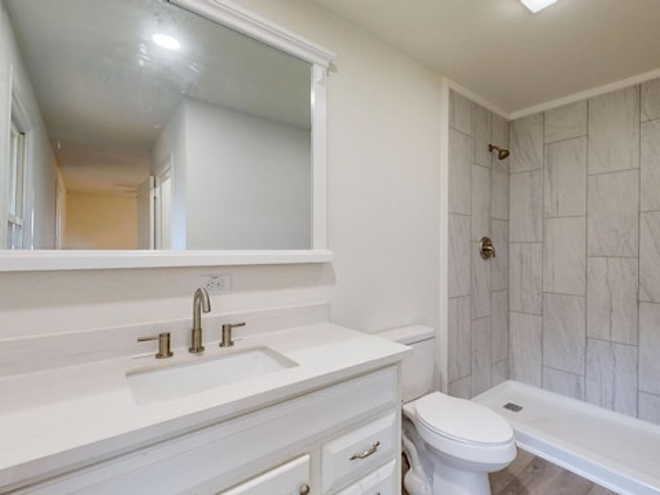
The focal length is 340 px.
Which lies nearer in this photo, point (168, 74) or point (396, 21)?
point (168, 74)

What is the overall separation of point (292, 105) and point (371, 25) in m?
0.62

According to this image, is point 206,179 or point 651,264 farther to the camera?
point 651,264

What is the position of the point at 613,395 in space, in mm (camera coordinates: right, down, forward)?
(1870, 972, 2066)

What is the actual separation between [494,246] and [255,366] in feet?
6.50

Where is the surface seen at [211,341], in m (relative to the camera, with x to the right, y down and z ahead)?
(-0.41, 0.33, 1.27)

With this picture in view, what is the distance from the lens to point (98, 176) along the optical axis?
123 centimetres

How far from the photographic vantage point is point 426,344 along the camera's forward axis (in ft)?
5.86

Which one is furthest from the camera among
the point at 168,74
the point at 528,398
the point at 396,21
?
the point at 528,398

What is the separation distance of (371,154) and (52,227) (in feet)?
4.17

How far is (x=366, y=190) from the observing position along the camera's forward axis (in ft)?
5.63

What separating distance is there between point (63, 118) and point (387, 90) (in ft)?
4.49

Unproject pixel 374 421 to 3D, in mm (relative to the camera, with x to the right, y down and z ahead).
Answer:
(147, 545, 1070)

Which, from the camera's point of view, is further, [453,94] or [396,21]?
[453,94]

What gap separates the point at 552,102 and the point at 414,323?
6.31 ft

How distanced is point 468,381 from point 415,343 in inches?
33.1

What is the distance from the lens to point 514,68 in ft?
6.46

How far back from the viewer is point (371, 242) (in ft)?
5.72

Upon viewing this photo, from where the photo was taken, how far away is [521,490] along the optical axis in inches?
63.4

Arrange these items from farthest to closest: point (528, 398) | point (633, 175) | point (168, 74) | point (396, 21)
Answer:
point (528, 398), point (633, 175), point (396, 21), point (168, 74)

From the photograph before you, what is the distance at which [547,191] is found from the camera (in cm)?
239

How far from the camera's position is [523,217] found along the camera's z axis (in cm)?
253

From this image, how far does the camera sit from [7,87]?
1.06 metres
